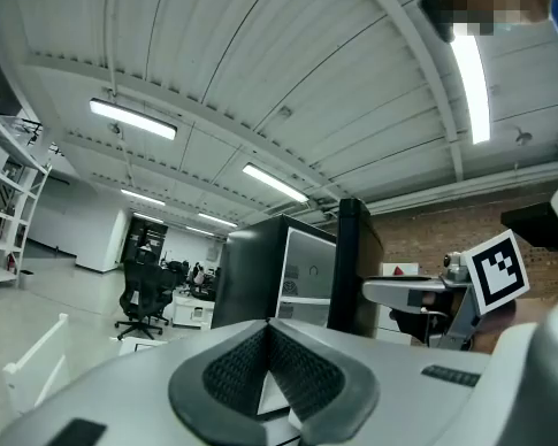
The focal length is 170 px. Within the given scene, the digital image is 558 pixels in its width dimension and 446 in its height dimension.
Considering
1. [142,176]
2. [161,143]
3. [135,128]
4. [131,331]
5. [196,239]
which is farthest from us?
[196,239]

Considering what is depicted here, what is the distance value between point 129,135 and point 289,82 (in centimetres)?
265.2

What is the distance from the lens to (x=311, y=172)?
2.73m

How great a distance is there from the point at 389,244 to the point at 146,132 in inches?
171.50

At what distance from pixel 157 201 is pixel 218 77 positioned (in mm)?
3988

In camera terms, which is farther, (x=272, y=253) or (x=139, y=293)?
(x=139, y=293)

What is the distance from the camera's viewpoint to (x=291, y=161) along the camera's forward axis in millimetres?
2497

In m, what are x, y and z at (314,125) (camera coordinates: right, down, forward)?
(0.439, -1.172, 1.953)

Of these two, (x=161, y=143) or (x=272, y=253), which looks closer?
(x=272, y=253)

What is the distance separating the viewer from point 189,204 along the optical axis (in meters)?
4.70

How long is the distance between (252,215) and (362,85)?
408.4cm

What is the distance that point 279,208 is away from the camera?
4188mm

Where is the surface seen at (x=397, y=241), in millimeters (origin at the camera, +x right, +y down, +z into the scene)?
(1976, 292, 2608)

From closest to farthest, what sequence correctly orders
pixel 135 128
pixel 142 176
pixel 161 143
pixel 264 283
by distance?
pixel 264 283 < pixel 135 128 < pixel 161 143 < pixel 142 176

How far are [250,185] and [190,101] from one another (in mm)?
2054

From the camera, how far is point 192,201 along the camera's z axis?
458.0 cm

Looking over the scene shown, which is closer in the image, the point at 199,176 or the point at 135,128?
the point at 135,128

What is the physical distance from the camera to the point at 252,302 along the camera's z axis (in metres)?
0.35

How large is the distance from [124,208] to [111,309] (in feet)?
10.69

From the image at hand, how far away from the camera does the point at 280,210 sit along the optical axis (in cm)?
417.1

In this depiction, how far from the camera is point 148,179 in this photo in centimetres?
349.2

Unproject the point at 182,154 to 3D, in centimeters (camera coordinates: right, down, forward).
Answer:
(-167.5, -123.2, 269.8)

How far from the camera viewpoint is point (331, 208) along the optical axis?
11.338ft
